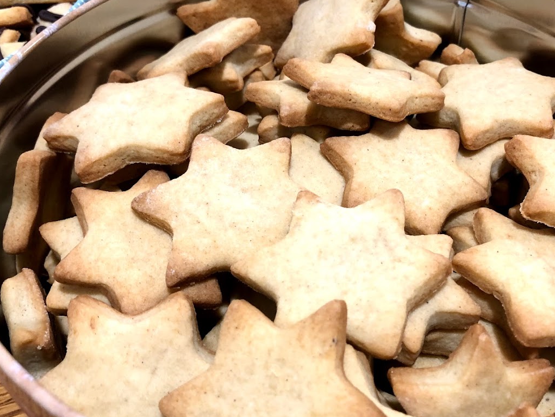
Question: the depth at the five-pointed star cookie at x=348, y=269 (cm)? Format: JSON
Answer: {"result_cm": 27.5}

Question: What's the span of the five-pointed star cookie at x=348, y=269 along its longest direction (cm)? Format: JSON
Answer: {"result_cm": 5.6}

